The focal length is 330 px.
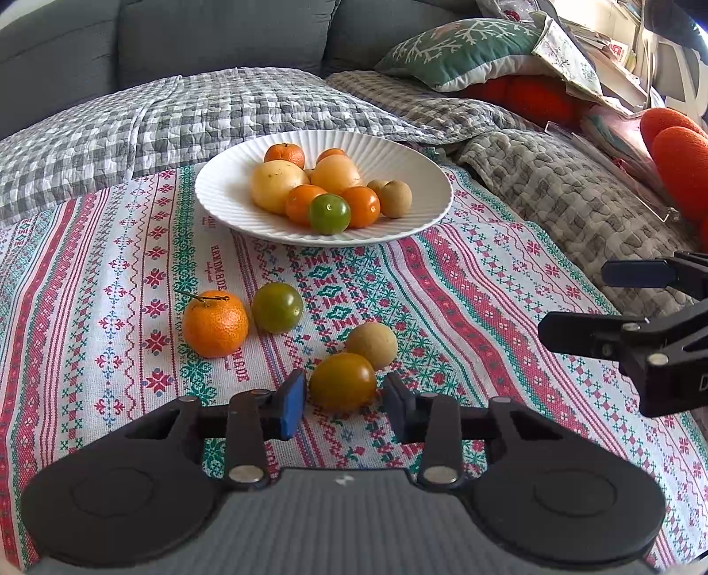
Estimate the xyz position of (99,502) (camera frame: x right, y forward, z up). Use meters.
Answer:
(-0.047, 0.042, -0.039)

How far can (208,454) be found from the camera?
134 millimetres

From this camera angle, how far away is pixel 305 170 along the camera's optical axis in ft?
0.911

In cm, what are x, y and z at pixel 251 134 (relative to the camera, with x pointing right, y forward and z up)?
(-10.7, 33.2, 19.3)

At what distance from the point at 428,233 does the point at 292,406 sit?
0.189 metres

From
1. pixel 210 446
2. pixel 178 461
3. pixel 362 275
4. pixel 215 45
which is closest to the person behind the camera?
pixel 178 461

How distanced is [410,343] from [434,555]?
6.18 inches

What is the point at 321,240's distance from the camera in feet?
0.608

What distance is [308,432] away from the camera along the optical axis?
14.9cm

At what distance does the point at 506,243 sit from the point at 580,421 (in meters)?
0.165

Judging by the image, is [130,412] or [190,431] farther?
[130,412]

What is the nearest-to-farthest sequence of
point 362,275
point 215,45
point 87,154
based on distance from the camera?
point 362,275 < point 87,154 < point 215,45

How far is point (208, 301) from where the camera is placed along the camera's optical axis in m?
0.166

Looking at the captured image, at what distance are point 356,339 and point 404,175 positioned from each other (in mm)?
190

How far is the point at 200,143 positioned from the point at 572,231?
42.0cm

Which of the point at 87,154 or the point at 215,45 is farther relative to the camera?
the point at 215,45

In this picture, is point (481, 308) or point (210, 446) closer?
point (210, 446)

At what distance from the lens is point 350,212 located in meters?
0.209

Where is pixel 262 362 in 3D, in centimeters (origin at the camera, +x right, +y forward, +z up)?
(-4.6, 17.8, -3.3)

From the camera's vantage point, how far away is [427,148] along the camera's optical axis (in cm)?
37.6

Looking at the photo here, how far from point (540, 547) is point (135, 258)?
0.278 metres

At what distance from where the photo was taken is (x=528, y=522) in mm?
41

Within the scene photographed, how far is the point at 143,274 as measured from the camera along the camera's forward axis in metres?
0.211
